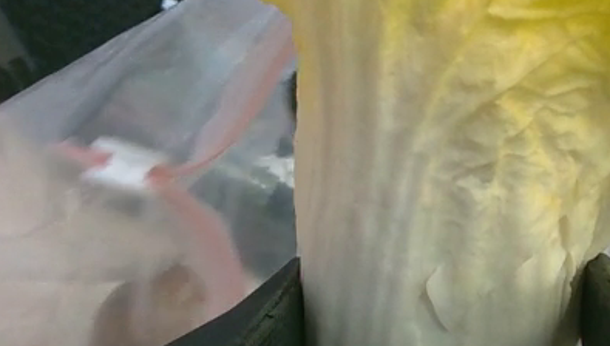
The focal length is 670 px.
Say how far the surface at (3, 20) is from the surface at (456, 218). Answer in centimeters. No need to be exact. Answer: 44 centimeters
What distance separates the surface at (493, 244) from the surface at (456, 111) in centimeters? No need to be exact. Answer: 2 centimeters
How far away from the viewer does the surface at (456, 111) sit in centimeters? No need to be exact. Answer: 9 centimeters
Tell me how far into the scene the surface at (456, 218) sits, measured from the camera. Answer in centimeters. No need to be exact. Answer: 10 centimeters
i need the depth for the surface at (493, 244)
Answer in centimeters. No need to be exact. Answer: 10 centimeters
what is distance of the surface at (145, 101) to the camera
Answer in centimeters. No need to be exact. Answer: 56 centimeters
What's the distance from my viewpoint to the surface at (465, 184) in centimeters? No need to be exact. Answer: 9 centimeters
